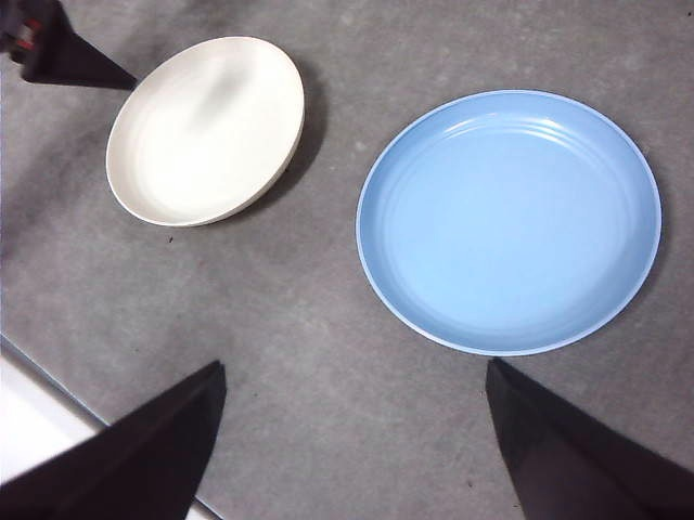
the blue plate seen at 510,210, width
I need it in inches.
7.8 inches
